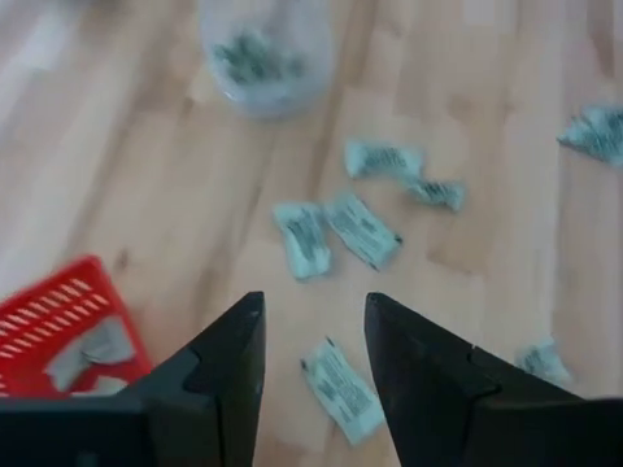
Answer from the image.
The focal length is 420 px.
1. Determine the lateral and vertical displacement of the end effector required to align it with the red basket at column 24, row 344 in the gripper's frame.
left by 180mm; down by 106mm
2. Given the gripper's current pointing direction, how far ahead of the fingertips is the red basket at column 24, row 344?
139mm
